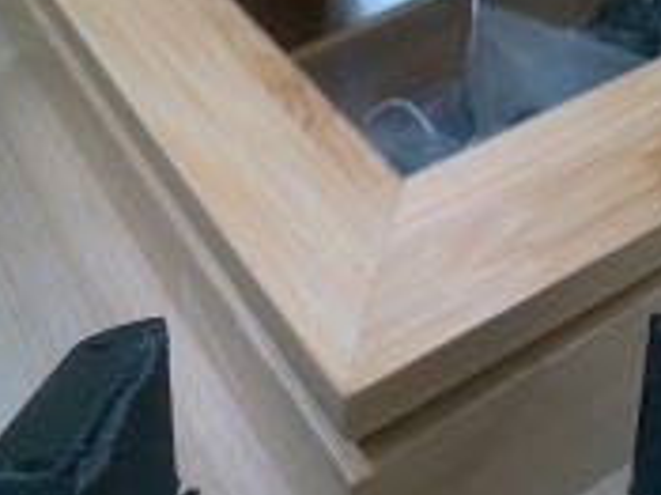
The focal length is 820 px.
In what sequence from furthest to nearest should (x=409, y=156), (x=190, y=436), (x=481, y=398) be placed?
(x=190, y=436) → (x=409, y=156) → (x=481, y=398)

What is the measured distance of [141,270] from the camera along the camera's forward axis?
0.226 metres

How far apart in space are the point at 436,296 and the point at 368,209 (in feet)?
0.052

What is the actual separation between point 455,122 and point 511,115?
0.015 m

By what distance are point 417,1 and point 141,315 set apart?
0.351ft

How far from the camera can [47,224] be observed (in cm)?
24.1

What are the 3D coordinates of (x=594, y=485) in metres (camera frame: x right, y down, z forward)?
(0.058, 0.052, 0.176)

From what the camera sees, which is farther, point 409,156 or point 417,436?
point 409,156

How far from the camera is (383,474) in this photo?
11.1 centimetres

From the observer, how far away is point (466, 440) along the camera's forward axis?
0.102 metres

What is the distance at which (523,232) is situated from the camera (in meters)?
0.103

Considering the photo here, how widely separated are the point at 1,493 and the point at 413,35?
0.128 m

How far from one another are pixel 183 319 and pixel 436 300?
127 mm

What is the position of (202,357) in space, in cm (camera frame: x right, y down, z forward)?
(-3.2, 2.8, 20.6)

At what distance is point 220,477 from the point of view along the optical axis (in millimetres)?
185

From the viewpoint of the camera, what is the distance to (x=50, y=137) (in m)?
0.265

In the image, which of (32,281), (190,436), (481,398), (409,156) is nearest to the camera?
(481,398)

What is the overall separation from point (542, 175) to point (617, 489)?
3.85 inches

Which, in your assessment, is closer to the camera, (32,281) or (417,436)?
(417,436)

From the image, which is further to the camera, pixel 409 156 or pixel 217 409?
pixel 217 409

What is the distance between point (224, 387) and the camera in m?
0.200

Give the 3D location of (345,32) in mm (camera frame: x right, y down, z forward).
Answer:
(3, -41, 161)

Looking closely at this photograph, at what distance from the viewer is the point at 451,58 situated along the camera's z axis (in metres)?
0.176
